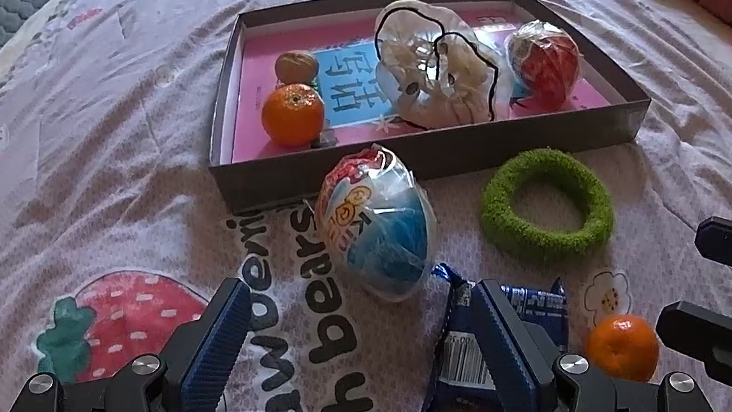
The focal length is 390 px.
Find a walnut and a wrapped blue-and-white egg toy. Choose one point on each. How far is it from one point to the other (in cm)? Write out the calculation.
Walnut: pixel (297, 66), depth ≈ 28.5 cm
Wrapped blue-and-white egg toy: pixel (377, 233), depth ≈ 15.0 cm
Gap in the image plane ≈ 12.1 cm
Depth gap = 28.5 - 15.0 = 13.5 cm
Total distance = √(gap in the image plane² + depth gap²) = √(12.1² + 13.5²) = 18.1 cm
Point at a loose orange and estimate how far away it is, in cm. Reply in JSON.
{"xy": [622, 348], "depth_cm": 13.3}
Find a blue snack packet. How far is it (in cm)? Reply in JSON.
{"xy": [466, 358], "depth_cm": 14.1}
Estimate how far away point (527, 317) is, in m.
0.14
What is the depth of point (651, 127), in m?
0.25
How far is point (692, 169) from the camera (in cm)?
22.6
